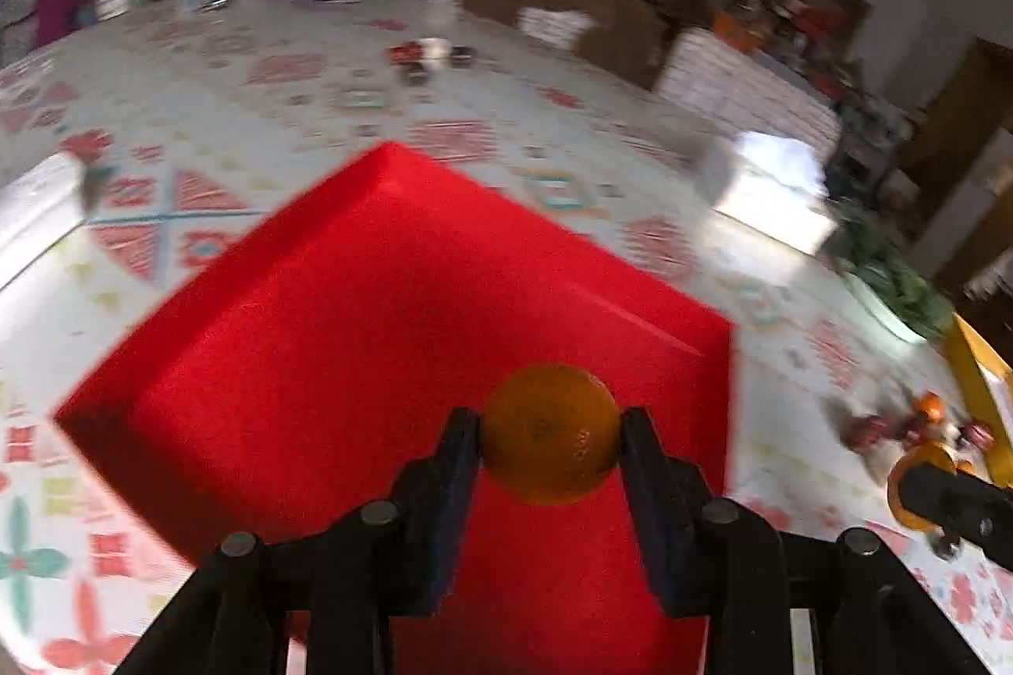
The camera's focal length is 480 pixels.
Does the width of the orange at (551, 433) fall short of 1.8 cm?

no

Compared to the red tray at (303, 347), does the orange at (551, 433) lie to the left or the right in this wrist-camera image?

right

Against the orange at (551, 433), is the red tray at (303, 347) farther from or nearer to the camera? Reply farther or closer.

farther

